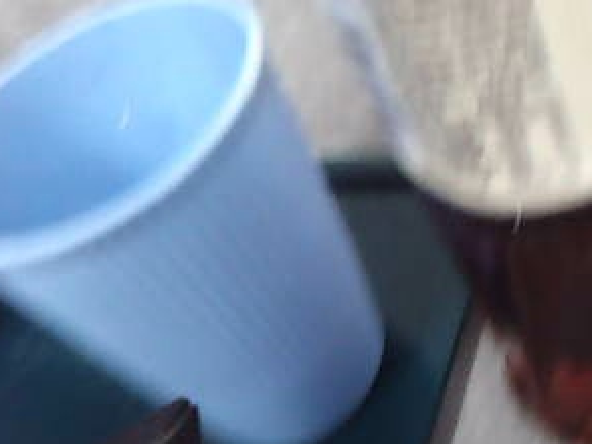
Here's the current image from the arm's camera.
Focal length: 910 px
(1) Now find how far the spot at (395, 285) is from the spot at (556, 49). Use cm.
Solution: I get 16.6 centimeters.
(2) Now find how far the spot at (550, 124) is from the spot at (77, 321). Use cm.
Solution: I get 12.1 centimeters.
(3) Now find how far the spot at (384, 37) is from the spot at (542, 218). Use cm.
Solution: I get 4.4 centimeters.
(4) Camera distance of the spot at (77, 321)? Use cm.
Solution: Estimated at 21.1 centimeters.
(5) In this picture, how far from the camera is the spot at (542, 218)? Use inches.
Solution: Roughly 5.8 inches.
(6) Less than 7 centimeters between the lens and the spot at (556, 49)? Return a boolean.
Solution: false
